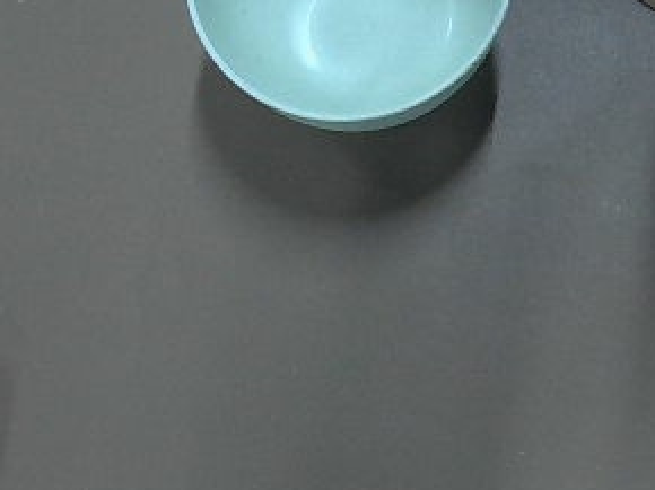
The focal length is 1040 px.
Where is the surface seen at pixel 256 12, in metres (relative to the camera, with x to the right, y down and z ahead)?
(-0.030, -0.099, 0.471)

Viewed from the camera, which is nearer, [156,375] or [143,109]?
[156,375]

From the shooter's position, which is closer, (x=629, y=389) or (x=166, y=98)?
(x=629, y=389)

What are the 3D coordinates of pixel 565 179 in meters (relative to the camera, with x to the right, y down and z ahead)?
(0.104, -0.029, 0.455)

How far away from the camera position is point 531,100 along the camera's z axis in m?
0.467

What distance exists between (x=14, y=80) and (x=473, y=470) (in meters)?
0.278

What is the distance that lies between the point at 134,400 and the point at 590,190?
0.219 metres

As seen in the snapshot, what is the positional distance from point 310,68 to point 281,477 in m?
0.179

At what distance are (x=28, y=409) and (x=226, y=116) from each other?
0.157m

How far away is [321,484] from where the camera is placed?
438 millimetres

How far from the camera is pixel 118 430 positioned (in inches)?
18.12

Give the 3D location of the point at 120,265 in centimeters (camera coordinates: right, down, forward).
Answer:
(-9.1, 1.0, 48.0)

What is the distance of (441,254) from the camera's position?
0.456 meters

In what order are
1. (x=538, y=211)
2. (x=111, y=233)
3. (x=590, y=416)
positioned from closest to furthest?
(x=590, y=416) < (x=538, y=211) < (x=111, y=233)

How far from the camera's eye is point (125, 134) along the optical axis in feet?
1.631

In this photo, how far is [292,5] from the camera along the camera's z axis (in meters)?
0.480

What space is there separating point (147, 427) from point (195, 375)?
0.030 meters

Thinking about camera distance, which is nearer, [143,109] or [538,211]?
[538,211]

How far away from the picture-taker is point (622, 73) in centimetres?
46.3

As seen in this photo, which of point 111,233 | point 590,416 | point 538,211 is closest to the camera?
point 590,416

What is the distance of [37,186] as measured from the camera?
1.633 ft

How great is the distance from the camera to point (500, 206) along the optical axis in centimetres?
45.7

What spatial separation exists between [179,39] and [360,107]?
0.098 metres
